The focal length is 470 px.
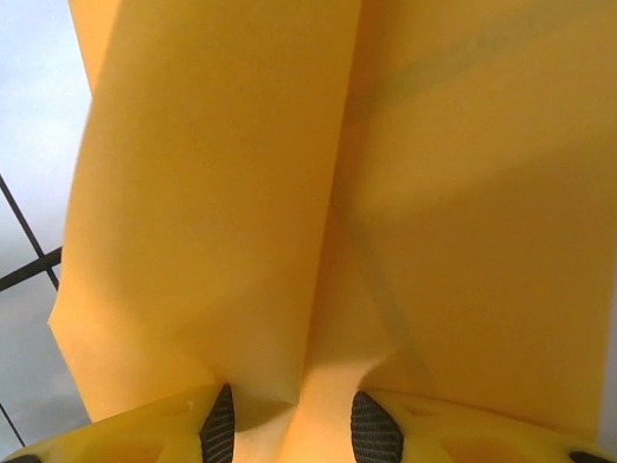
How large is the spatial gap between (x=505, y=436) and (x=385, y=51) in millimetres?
58

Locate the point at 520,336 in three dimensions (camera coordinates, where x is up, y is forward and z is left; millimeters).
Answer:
(-16, 70, -31)

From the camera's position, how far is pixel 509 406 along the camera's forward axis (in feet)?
0.245

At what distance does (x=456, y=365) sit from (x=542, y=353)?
13 millimetres

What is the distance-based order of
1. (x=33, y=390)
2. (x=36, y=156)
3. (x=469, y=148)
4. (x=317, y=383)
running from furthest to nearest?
(x=33, y=390) > (x=36, y=156) > (x=317, y=383) > (x=469, y=148)

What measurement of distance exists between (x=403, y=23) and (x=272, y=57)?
0.021 m

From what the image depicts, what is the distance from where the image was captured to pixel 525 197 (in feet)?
0.204

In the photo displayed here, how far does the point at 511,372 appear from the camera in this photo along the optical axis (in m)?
0.072

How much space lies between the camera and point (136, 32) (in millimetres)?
82

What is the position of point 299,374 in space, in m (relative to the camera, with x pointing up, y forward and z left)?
(-0.029, 0.095, 0.002)

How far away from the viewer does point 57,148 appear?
0.109 metres

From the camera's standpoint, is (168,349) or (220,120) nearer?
(220,120)

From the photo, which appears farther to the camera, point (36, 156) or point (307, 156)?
point (36, 156)

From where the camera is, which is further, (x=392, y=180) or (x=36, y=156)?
(x=36, y=156)

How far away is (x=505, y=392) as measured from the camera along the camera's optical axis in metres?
0.074

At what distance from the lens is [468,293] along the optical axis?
71mm

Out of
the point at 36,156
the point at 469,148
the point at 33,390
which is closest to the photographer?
the point at 469,148

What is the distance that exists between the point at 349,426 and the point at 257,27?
0.075 meters

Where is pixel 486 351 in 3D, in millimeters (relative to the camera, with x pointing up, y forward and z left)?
(-19, 73, -27)

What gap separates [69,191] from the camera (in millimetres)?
113

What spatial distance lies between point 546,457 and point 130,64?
0.299ft

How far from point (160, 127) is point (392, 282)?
5.1 cm

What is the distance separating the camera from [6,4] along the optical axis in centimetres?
10.0
